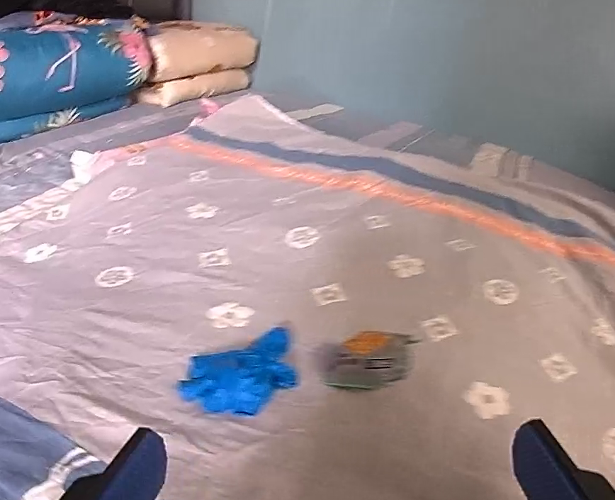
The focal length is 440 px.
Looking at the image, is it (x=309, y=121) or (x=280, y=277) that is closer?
(x=280, y=277)

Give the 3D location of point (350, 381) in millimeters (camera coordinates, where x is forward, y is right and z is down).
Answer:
(380, 38, 119)

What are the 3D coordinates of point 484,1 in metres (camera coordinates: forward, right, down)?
(1.356, 0.638, -0.963)

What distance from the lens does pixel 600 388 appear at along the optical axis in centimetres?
39.2

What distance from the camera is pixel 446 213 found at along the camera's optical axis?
2.376 feet

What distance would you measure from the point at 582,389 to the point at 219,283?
1.439 feet

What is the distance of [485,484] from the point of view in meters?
0.293

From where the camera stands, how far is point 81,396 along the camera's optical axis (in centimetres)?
32.8

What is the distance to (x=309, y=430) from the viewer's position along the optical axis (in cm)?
33.7

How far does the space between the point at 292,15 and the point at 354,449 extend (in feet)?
6.298

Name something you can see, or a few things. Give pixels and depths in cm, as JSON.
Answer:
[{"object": "grey patterned bedspread", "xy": [409, 223], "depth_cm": 67.5}, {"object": "crumpled blue glove", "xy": [239, 376], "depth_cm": 34.3}, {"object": "crushed silver wrapper", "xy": [365, 362], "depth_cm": 37.3}]

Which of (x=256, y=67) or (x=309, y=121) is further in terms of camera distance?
(x=256, y=67)

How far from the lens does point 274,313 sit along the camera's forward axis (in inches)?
18.77

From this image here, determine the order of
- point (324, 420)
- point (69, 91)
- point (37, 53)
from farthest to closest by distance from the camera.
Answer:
point (69, 91), point (37, 53), point (324, 420)

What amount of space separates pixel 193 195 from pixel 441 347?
45.6cm

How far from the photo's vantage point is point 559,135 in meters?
1.392

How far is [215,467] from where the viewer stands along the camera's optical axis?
0.294m

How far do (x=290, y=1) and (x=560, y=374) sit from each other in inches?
74.99
